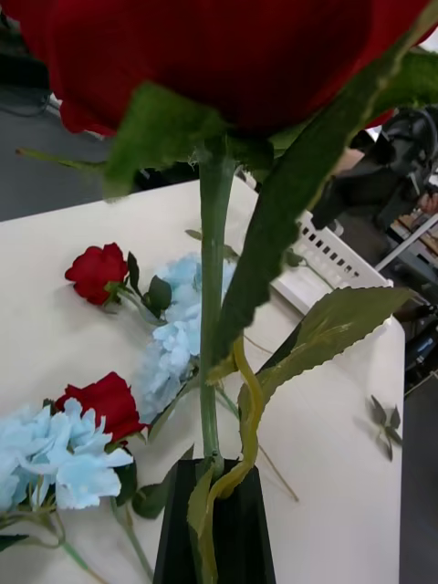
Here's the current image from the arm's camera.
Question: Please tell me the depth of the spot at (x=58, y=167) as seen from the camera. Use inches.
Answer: 76.7 in

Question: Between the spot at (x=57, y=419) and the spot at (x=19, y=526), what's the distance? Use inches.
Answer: 4.0 in

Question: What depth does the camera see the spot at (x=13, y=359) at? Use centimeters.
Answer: 38.5 cm

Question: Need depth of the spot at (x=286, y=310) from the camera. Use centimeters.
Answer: 76.9 cm

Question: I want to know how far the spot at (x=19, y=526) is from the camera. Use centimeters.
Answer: 29.6 cm

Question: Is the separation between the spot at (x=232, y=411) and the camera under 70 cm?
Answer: Yes

